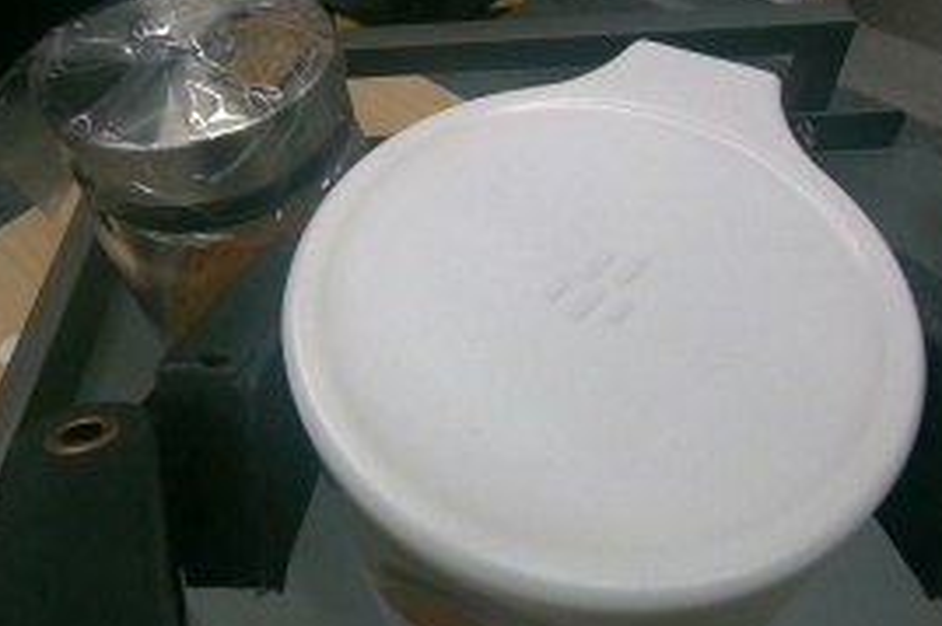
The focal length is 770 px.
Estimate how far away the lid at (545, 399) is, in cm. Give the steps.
Real size ≈ 6.0 cm
Opposite edges: (342, 488), (888, 250)
Size in the image = √((888 - 342)² + (488 - 250)²) = 596 px
Distance = focal length · real size / size in the image = 770 · 6.0 / 596 = 7.8 cm
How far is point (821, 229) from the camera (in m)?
0.08
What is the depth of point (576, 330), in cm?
7.5
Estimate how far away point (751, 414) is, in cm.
6.9
